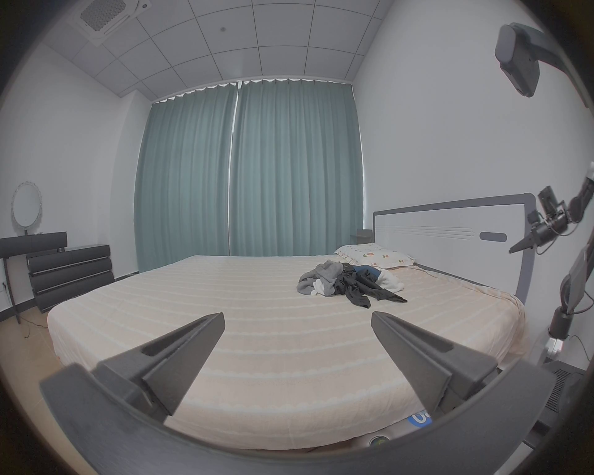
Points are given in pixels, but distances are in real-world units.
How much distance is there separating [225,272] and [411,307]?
3.449 ft

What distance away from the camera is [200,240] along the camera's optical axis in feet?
6.142

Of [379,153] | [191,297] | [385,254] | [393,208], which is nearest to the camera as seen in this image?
[191,297]

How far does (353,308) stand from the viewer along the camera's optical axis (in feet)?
1.819

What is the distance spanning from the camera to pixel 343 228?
1981mm

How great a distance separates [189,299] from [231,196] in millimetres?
1514

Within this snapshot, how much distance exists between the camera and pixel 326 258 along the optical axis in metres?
1.474

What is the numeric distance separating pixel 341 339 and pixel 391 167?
1.517 meters

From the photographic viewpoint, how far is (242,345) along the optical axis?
0.362m

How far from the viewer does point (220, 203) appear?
6.075ft

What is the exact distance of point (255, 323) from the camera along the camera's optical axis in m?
0.469

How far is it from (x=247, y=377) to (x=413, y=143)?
1.595 m

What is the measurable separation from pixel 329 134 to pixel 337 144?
0.171m

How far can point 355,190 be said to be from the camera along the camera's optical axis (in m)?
1.951

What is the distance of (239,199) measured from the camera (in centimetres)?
186.6

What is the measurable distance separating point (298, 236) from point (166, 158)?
2.181m

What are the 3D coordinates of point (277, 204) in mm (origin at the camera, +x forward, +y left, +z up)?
(1897, 225, 385)

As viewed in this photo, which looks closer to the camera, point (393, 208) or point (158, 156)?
point (393, 208)

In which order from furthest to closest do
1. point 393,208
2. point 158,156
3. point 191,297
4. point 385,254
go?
point 158,156
point 393,208
point 385,254
point 191,297

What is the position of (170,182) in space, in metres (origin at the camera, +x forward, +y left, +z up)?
(1.785, 1.724, 0.749)

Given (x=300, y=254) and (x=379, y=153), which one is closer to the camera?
(x=379, y=153)

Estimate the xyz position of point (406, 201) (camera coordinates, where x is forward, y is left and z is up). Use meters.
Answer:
(1.133, -0.902, 0.287)

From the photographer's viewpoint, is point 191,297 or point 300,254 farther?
point 300,254
